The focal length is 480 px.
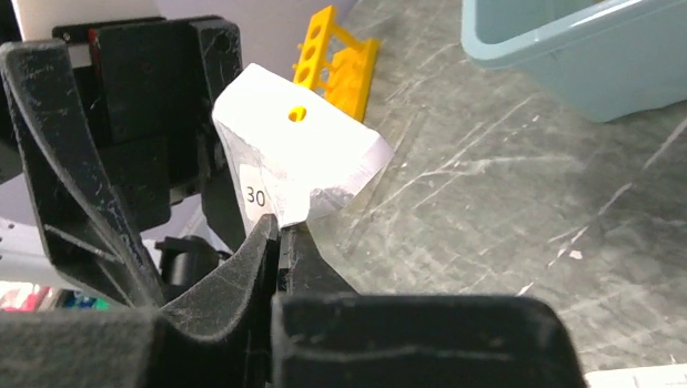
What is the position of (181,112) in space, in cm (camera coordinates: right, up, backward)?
(-7.5, 3.8, -21.6)

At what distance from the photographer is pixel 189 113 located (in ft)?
0.72

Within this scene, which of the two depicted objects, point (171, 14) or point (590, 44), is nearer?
point (590, 44)

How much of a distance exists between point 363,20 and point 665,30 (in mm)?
485

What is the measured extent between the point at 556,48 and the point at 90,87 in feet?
0.80

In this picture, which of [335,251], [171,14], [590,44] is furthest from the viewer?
[171,14]

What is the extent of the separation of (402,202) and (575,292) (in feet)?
0.63

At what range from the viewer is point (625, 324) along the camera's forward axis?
1.088 ft

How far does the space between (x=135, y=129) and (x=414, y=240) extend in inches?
12.89

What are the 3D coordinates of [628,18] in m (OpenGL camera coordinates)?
(0.146, 0.090, -0.252)

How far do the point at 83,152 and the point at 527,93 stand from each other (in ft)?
1.29

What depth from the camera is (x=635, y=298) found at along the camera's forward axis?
0.33 metres

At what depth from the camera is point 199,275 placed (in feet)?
1.71

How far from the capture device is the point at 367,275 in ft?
1.67

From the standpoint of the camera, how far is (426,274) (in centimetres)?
45.6

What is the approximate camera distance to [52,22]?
17.9cm

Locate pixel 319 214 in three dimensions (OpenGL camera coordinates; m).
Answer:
(-0.007, -0.006, -0.133)

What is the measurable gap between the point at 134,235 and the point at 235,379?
13.6 cm

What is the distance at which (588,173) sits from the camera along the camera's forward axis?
0.38 metres

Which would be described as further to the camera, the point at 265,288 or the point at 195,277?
the point at 195,277

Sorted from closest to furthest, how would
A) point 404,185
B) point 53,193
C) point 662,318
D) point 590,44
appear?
1. point 53,193
2. point 590,44
3. point 662,318
4. point 404,185

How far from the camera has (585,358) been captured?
0.34 metres

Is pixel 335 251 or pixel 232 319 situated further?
pixel 335 251
